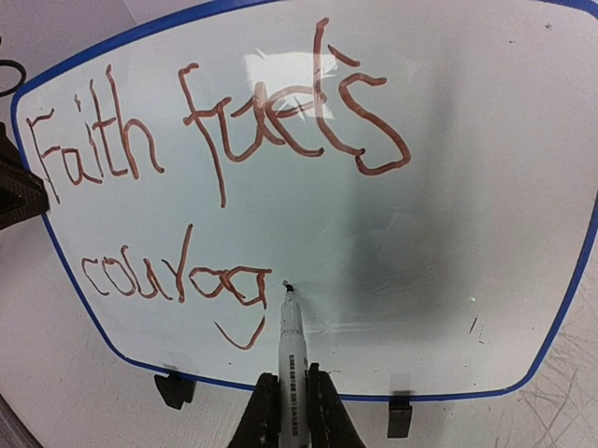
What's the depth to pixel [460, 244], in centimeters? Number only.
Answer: 11.5
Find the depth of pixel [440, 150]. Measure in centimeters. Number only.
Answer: 10.0
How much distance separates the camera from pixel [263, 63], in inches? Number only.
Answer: 3.9
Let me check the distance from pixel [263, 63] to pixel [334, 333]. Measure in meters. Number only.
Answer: 0.124
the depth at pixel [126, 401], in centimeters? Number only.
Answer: 22.4
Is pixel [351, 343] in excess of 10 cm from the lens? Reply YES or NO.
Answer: YES
